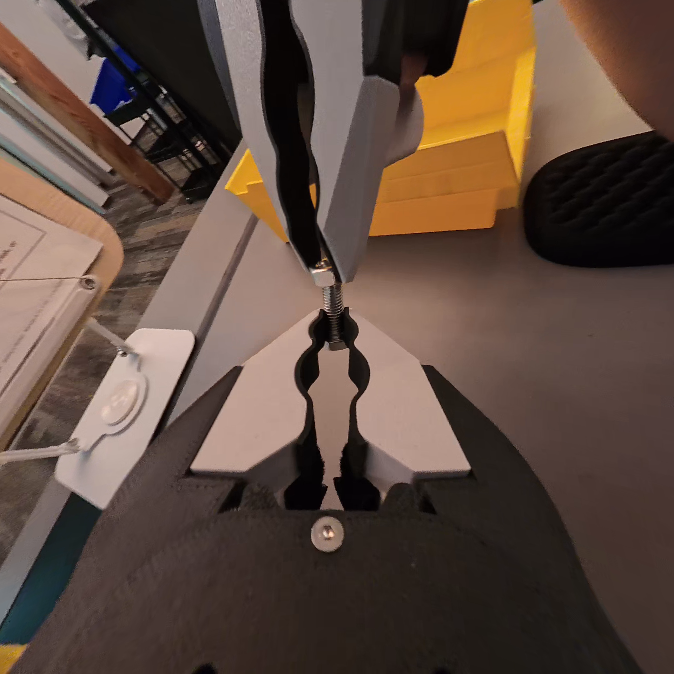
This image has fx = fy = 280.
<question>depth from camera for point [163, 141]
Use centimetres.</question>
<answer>205.5 cm.</answer>
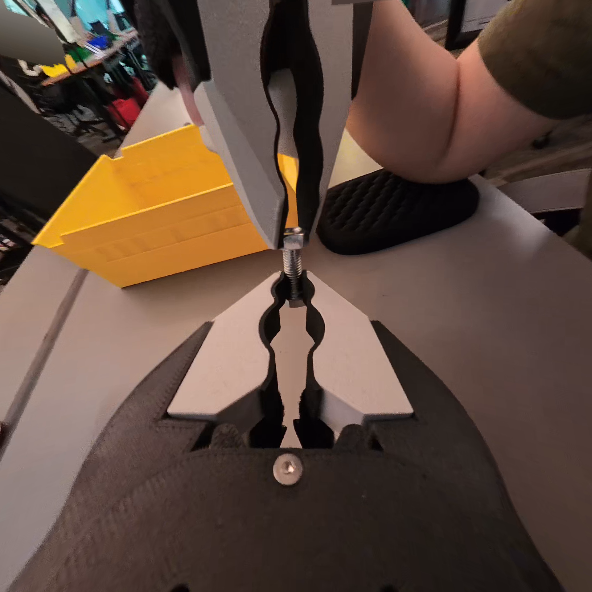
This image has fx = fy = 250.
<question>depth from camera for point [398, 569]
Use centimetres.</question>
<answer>3.9 cm.</answer>
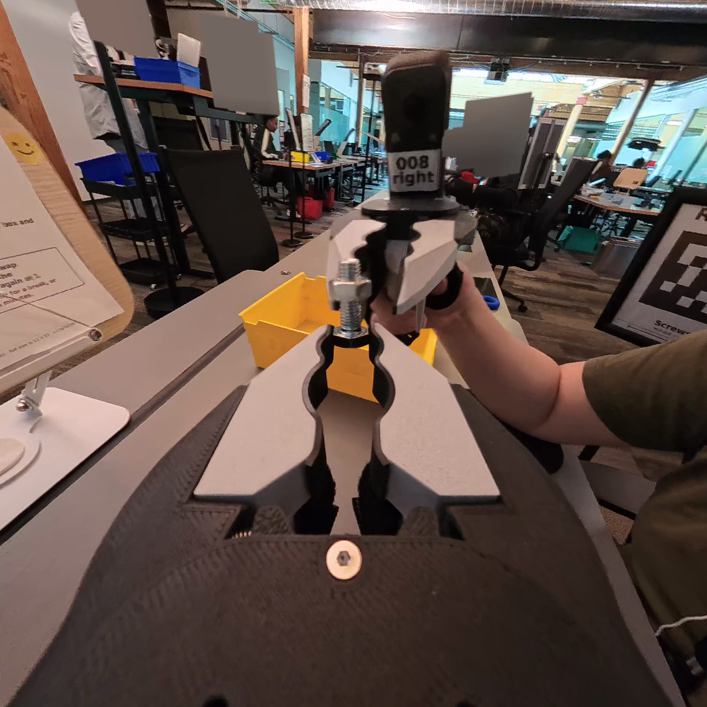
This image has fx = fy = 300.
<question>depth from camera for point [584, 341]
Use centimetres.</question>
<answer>216.3 cm.</answer>
